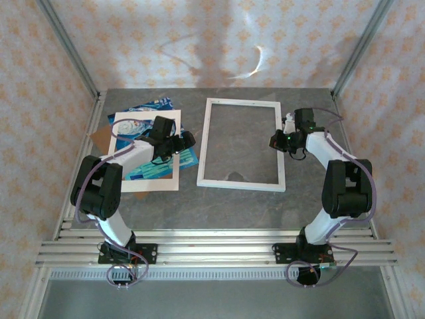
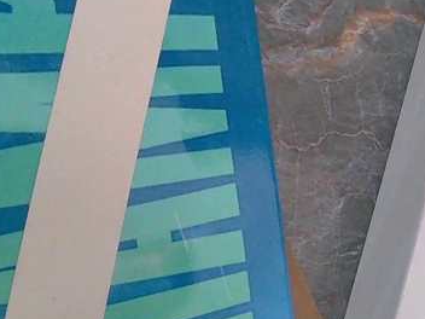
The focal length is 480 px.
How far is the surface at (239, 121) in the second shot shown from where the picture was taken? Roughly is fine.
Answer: 155mm
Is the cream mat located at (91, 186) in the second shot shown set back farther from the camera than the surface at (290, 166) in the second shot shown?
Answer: nope
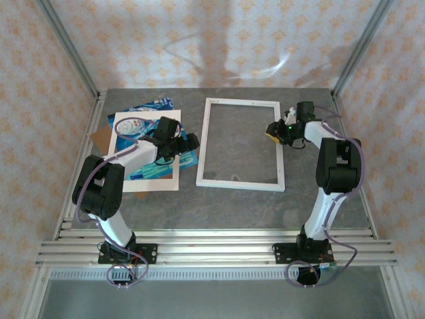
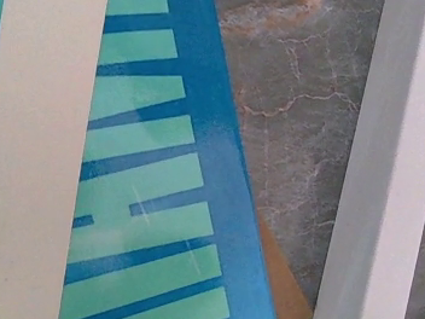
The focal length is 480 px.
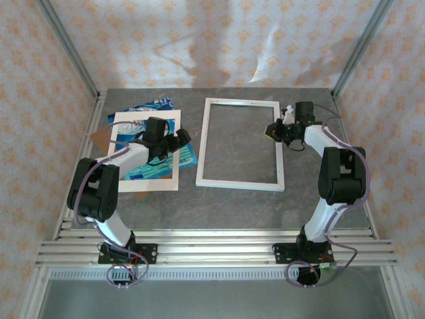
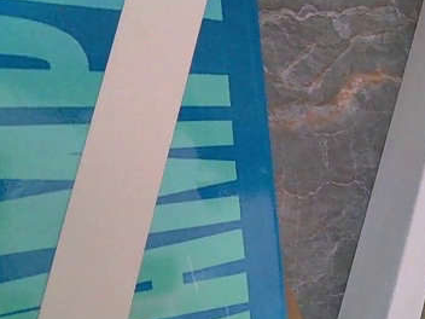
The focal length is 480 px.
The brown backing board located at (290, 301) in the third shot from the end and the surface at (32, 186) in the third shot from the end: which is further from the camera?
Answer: the brown backing board located at (290, 301) in the third shot from the end
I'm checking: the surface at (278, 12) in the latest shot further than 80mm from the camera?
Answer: yep
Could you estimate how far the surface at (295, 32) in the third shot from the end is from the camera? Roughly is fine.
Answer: 166mm
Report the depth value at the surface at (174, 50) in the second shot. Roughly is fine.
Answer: 147mm
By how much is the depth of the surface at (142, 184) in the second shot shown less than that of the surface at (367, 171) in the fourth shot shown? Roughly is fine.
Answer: 23mm
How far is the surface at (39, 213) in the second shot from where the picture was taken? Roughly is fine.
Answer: 130mm
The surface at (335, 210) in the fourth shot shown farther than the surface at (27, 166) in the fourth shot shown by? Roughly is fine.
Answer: 38mm
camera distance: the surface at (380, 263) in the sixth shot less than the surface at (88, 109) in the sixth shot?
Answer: nope
